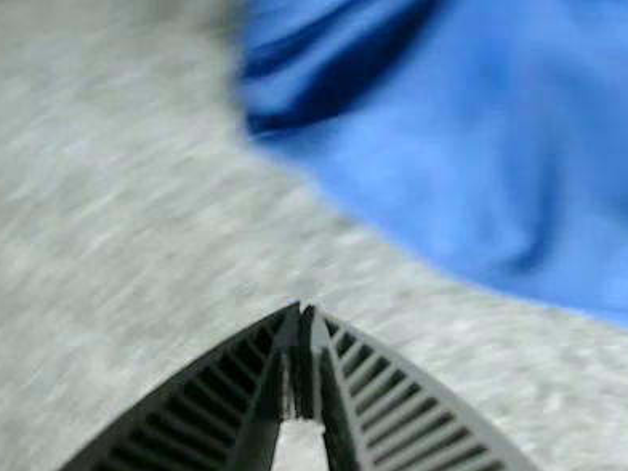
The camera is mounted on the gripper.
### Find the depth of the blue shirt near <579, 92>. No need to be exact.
8 inches.

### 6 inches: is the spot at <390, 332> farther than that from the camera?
Yes.

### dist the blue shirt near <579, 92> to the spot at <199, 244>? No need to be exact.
4 inches.

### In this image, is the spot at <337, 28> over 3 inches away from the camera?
Yes.

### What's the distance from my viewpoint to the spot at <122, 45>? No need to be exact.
8 inches.

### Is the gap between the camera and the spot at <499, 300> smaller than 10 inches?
Yes.

